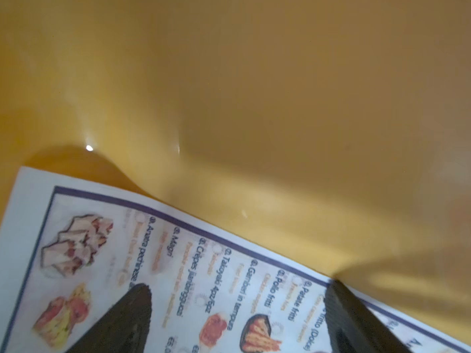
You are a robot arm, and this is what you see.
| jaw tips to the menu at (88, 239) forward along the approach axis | 1.0 cm |
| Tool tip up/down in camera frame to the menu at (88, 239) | Up |
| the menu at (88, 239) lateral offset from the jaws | Left by 6.4 cm |
